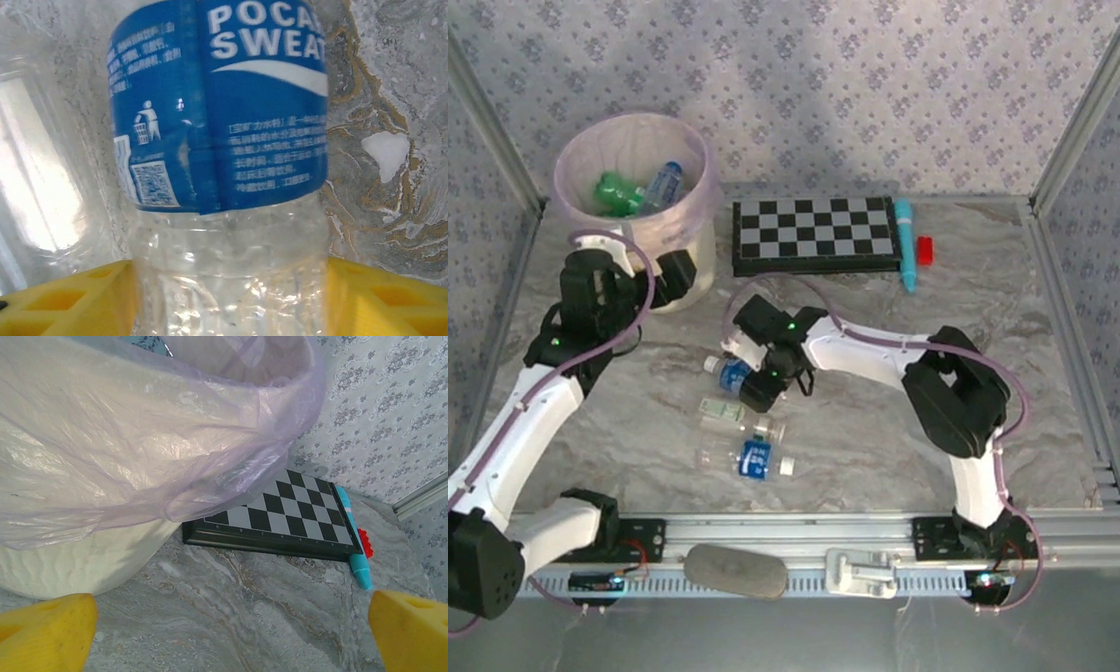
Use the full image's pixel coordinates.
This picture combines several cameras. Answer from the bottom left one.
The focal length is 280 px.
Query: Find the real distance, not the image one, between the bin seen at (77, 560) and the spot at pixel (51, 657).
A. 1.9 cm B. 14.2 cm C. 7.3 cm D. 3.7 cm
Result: B.
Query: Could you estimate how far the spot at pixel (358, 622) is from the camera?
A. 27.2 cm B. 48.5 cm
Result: B.
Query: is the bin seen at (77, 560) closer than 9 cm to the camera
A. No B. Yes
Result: A.
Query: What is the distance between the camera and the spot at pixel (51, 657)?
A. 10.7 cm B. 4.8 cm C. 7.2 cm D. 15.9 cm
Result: C.
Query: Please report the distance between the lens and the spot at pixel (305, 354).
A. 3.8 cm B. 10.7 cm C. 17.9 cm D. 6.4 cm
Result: C.
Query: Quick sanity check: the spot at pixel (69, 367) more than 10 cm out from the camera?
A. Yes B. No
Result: B.
